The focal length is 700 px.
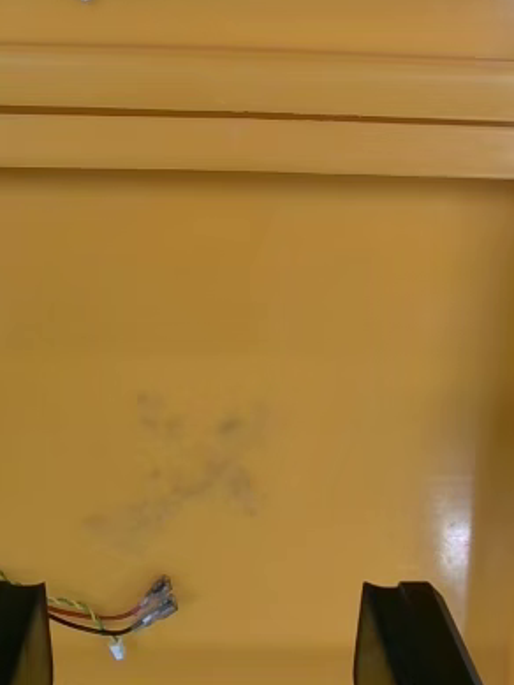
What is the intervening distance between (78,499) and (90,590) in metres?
0.047

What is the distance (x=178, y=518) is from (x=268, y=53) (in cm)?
19.7

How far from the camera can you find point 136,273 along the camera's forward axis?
269 mm

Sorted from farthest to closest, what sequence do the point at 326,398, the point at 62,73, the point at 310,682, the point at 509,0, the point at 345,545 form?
the point at 310,682, the point at 345,545, the point at 326,398, the point at 509,0, the point at 62,73

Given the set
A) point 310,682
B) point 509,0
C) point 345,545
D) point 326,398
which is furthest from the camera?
point 310,682

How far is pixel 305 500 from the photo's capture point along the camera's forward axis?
313 mm

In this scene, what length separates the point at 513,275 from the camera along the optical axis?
0.284 m

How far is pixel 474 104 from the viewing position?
0.196m

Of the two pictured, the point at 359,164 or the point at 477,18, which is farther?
the point at 477,18

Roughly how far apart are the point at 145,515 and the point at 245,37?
0.661 ft

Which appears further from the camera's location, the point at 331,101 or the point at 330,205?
the point at 330,205

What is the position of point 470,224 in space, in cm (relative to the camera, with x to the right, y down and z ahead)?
(8.3, -4.7, 27.4)

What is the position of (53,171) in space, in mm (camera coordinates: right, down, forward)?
(-76, -64, 251)

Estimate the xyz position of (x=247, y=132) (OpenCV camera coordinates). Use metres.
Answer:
(-0.003, -0.060, 0.193)

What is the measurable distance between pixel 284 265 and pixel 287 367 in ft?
0.142

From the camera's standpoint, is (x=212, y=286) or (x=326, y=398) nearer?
(x=212, y=286)

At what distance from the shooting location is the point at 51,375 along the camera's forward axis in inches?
11.09

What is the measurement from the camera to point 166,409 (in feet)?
0.957

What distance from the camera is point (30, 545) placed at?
31.0 cm

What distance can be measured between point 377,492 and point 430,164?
16.3cm

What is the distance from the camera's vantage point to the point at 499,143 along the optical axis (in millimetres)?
200

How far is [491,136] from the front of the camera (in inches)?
7.85

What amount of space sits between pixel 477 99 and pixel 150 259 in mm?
132
